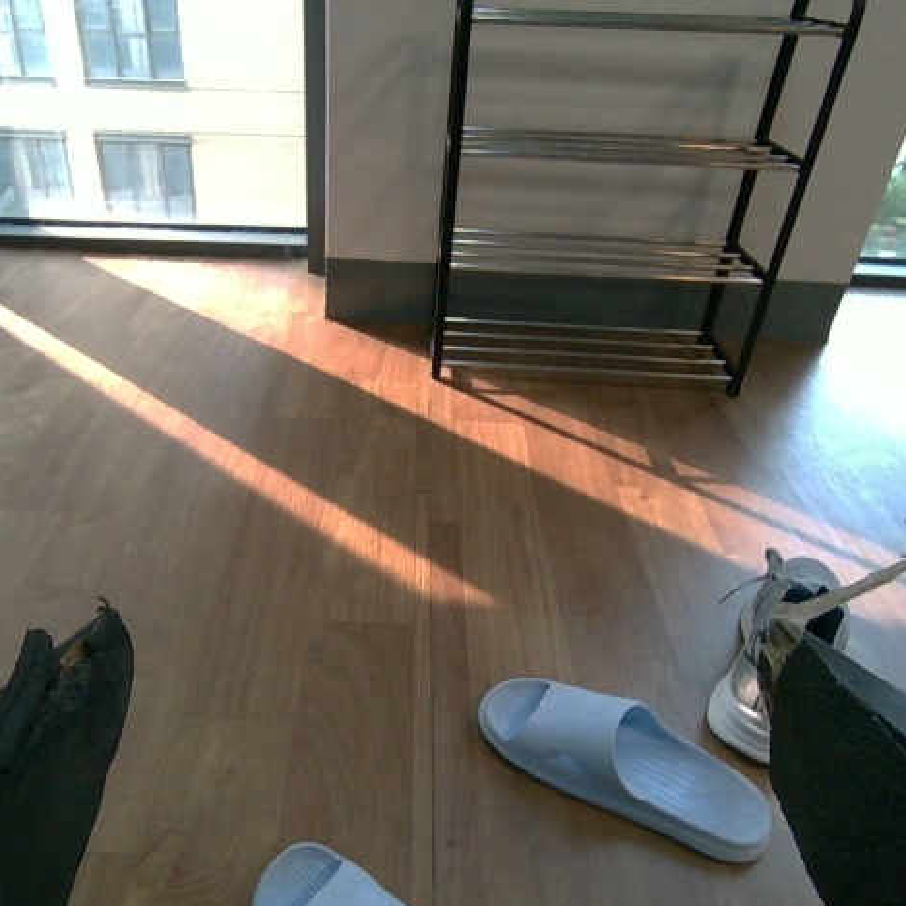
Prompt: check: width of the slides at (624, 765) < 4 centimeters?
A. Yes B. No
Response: B.

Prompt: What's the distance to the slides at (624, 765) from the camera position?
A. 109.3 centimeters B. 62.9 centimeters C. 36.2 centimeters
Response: B.

